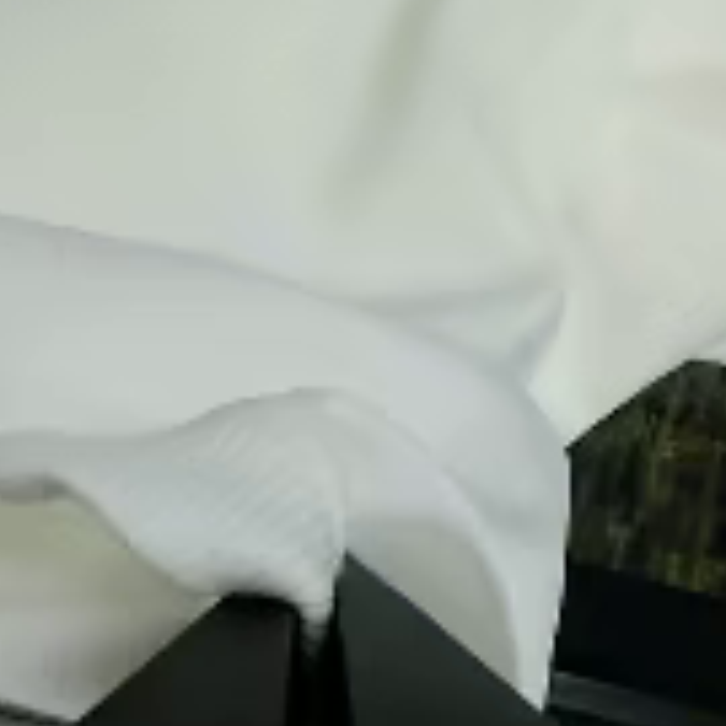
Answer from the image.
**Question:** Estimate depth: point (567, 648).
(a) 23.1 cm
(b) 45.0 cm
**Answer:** b

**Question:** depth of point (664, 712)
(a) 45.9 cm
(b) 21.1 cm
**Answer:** a

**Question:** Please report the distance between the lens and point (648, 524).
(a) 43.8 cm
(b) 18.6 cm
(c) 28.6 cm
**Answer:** a

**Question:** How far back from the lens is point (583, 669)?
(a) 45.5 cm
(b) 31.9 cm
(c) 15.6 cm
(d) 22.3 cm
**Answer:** a

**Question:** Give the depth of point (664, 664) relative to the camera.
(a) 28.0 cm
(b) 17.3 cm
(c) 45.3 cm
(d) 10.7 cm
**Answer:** c

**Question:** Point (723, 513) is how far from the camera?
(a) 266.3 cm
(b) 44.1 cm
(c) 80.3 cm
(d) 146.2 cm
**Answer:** b

